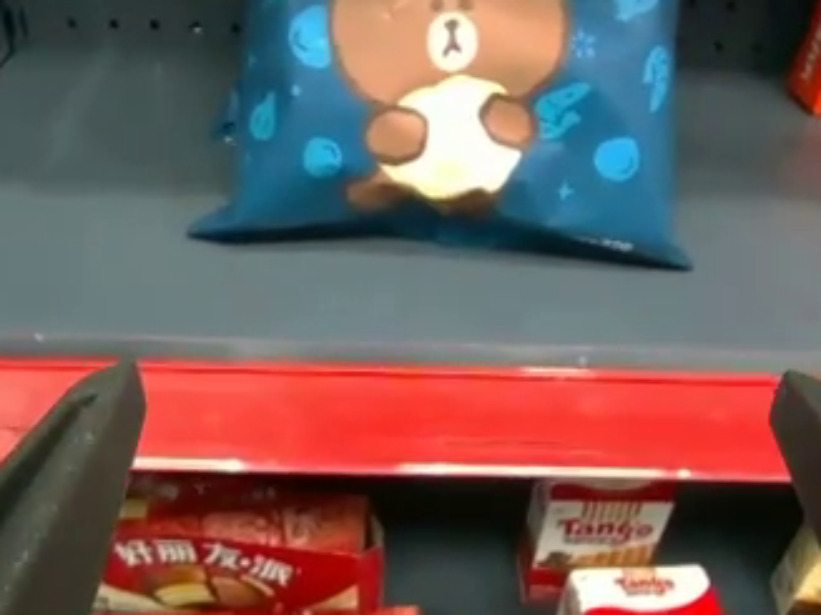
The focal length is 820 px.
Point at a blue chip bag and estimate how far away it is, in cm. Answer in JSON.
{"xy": [450, 104], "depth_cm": 30.4}
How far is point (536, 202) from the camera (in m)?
0.316
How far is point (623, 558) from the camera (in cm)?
69.6
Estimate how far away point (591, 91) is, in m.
0.306
